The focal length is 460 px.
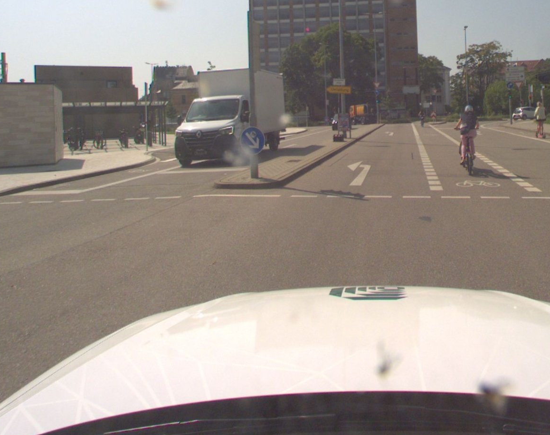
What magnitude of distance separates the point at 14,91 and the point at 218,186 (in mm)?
10897

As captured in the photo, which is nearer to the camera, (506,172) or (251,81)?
(506,172)

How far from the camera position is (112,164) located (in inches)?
665

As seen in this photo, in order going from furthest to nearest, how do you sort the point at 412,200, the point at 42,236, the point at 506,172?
the point at 506,172 → the point at 412,200 → the point at 42,236

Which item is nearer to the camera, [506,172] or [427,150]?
[506,172]

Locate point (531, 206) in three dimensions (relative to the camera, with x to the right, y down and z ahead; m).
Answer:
(4.04, -0.11, 6.82)

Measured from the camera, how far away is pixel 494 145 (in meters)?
18.0

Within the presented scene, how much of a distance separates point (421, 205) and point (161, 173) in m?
8.76

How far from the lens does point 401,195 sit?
819 centimetres

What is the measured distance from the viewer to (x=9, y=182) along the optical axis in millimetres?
13251

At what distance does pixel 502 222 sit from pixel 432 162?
7.17m

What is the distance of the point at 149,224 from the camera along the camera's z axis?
714 centimetres

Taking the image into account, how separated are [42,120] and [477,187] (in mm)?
15130

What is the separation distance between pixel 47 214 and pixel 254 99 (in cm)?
961

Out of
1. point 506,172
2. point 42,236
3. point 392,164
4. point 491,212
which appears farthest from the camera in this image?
point 392,164

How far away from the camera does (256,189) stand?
32.0 ft

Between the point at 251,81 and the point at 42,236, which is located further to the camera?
the point at 251,81

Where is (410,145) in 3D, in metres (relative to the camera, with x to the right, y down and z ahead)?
(6.04, -3.05, 19.70)

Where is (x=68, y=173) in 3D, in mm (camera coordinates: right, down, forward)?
(-5874, -1404, 14874)

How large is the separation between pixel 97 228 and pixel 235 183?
3.23 meters

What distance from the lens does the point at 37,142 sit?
693 inches

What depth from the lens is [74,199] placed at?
10.3m

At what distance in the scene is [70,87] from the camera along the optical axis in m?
51.7
